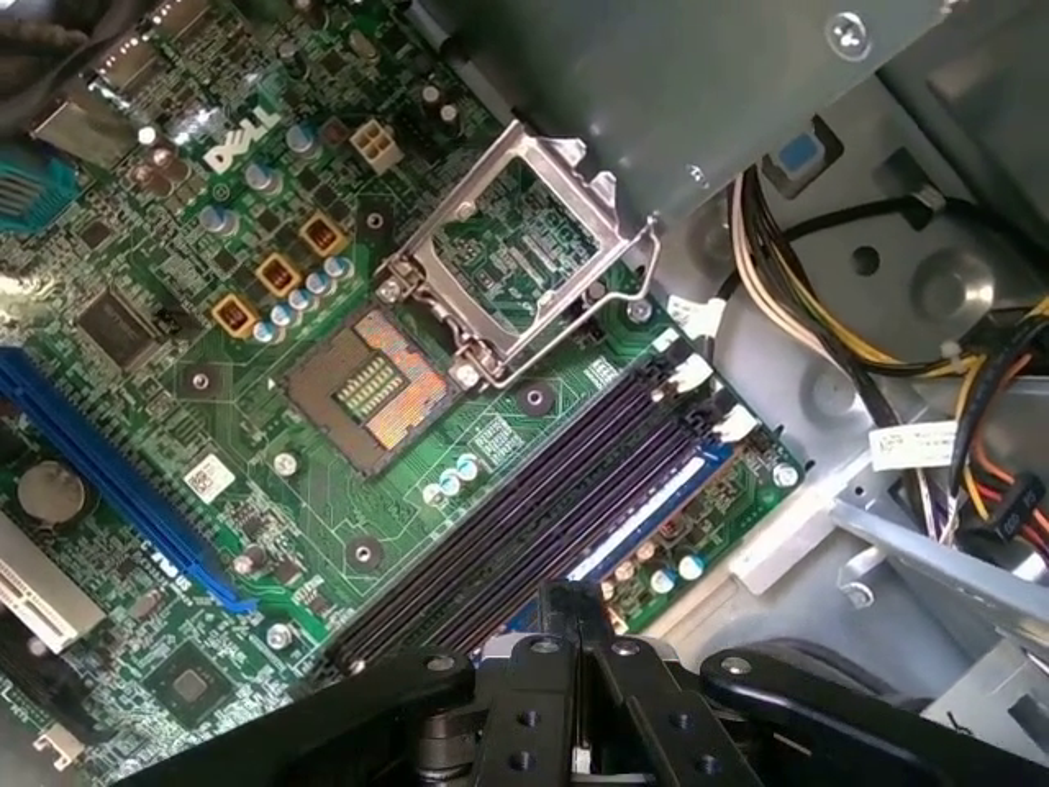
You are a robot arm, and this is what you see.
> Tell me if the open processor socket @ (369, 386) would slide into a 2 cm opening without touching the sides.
no
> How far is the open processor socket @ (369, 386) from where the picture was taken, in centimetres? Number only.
20.5
